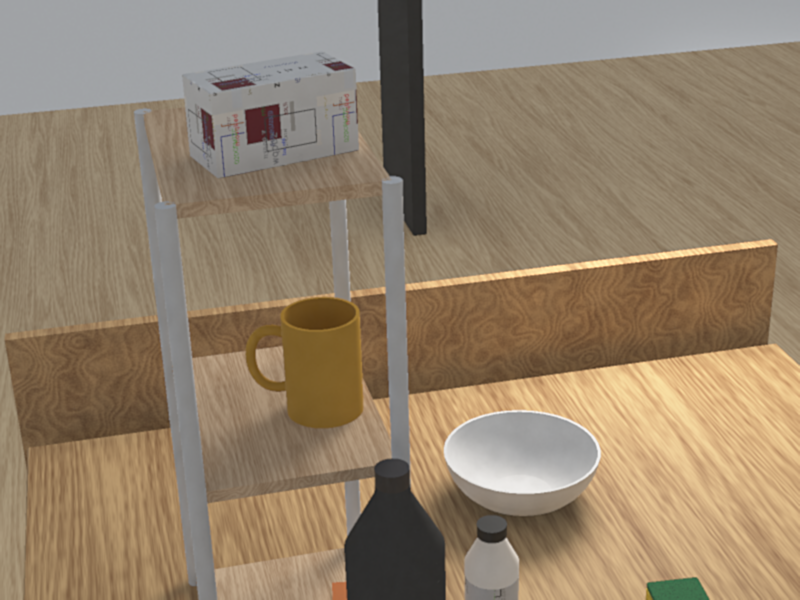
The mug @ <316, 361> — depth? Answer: 4.0 ft.
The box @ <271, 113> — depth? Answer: 3.6 ft.
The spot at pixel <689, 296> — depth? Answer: 6.5 ft.
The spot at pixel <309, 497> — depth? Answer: 5.4 ft.
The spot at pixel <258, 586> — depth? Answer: 4.9 ft.
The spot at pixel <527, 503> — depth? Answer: 5.1 ft.
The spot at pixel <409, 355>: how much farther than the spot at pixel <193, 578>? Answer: by 1.3 ft
